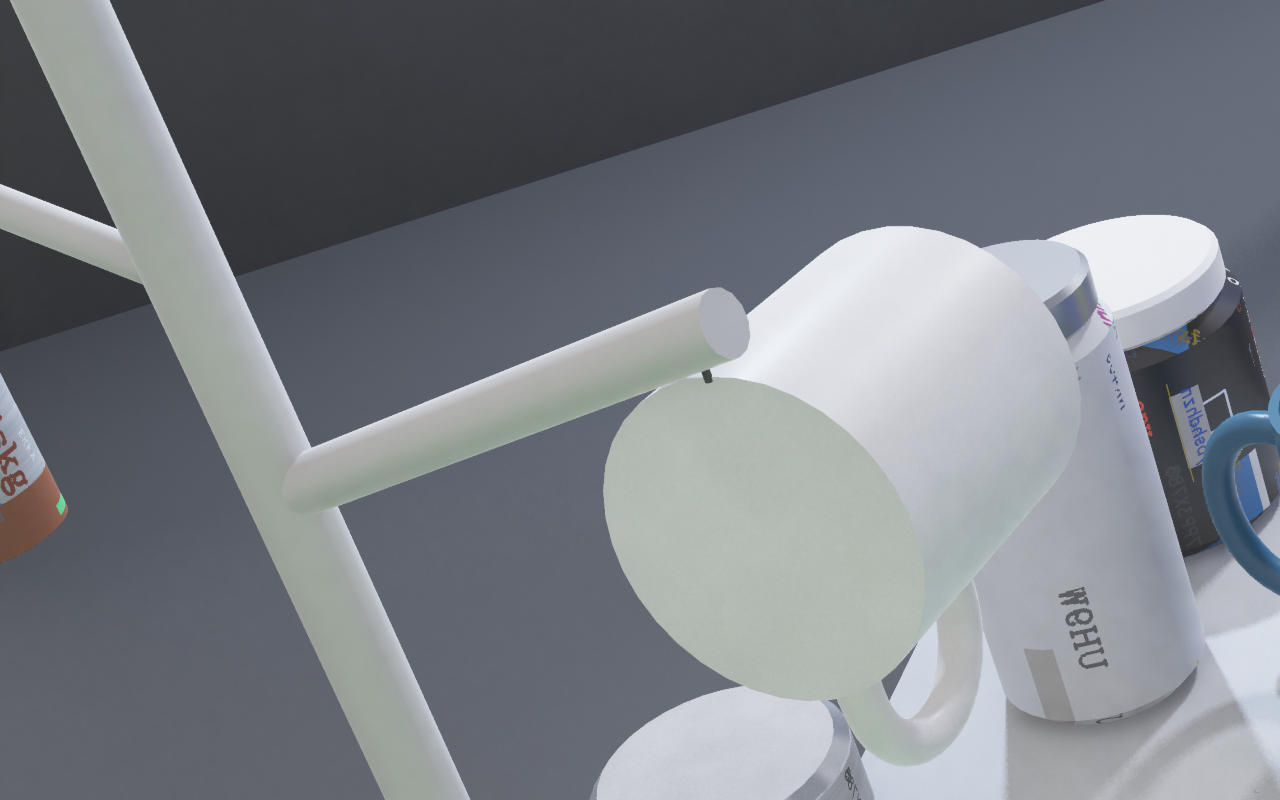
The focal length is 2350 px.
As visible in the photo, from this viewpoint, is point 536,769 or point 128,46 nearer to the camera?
point 128,46

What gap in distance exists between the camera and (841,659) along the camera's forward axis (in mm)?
455

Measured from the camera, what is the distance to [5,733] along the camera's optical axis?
39.24 inches

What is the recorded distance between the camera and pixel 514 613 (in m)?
0.94

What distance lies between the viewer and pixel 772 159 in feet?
4.31

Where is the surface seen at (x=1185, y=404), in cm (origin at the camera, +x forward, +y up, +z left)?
(77.3, -0.1, -18.0)

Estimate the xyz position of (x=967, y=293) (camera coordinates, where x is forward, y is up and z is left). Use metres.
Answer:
(0.474, 0.022, -0.066)

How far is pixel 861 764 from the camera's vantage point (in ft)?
2.38

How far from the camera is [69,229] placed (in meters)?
0.51

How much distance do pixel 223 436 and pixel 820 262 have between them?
0.441 ft

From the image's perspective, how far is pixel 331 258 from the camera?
142.9 centimetres

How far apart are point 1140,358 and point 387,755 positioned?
0.33 m

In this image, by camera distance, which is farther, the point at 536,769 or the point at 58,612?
the point at 58,612

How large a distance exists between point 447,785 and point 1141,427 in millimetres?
266

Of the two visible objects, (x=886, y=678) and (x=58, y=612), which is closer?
(x=886, y=678)

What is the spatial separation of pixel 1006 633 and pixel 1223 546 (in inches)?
4.51

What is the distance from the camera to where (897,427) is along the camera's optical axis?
43.8 cm
